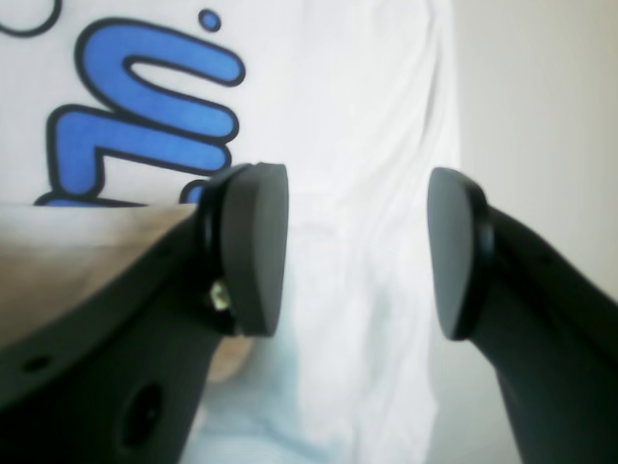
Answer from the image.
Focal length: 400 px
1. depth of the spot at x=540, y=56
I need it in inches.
Around 10.9 inches
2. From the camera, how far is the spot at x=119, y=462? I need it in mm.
Around 67 millimetres
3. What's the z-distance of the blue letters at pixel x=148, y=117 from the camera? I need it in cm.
Around 18.7 centimetres
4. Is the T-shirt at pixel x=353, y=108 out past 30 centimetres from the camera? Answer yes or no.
No
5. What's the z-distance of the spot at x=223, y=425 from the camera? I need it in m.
Around 0.200 metres
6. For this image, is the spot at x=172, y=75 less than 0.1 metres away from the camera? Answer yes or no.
No
